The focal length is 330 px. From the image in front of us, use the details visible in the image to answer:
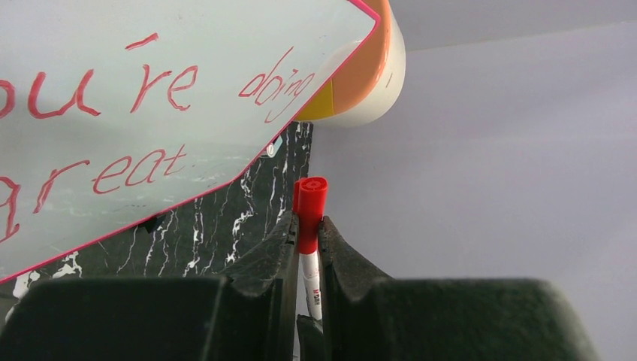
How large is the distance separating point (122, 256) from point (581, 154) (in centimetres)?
75.6

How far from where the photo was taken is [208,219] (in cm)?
48.0

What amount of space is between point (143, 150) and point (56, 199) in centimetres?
5.9

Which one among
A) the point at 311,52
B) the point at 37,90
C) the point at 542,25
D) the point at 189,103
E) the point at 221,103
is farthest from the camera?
the point at 542,25

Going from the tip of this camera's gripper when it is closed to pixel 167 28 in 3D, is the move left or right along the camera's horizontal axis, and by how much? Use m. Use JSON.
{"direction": "left", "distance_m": 0.065}

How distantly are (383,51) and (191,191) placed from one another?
0.302m

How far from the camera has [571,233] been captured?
57.1 centimetres

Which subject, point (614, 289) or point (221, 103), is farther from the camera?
point (614, 289)

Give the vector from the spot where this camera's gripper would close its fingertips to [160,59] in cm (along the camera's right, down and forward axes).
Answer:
(-7.5, -8.1, 1.3)

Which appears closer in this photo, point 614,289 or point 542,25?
point 614,289

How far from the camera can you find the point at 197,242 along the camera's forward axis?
1.505 ft

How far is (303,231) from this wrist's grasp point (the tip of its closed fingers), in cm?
1.3

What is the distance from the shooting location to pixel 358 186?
758 millimetres

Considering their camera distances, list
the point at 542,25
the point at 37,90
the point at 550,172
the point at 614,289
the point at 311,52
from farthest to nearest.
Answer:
the point at 542,25
the point at 550,172
the point at 614,289
the point at 311,52
the point at 37,90

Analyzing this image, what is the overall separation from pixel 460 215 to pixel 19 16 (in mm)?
687

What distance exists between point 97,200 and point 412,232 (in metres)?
0.587

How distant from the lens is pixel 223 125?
288mm

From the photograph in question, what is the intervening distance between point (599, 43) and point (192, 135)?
778mm

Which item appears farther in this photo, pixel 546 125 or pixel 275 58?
pixel 546 125

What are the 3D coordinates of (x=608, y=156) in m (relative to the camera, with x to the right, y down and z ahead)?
(0.527, -0.049, 0.571)

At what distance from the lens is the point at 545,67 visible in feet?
2.135

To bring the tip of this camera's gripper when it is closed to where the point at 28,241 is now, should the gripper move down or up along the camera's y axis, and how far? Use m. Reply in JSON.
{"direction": "down", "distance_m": 0.021}

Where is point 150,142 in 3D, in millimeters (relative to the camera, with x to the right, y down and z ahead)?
(-113, -29, 224)

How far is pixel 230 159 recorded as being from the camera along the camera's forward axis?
1.278 ft

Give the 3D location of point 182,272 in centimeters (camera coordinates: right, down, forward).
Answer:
(-17.5, 11.9, 43.4)

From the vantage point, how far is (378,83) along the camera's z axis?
17.50 inches

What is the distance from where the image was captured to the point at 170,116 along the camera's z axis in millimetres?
214
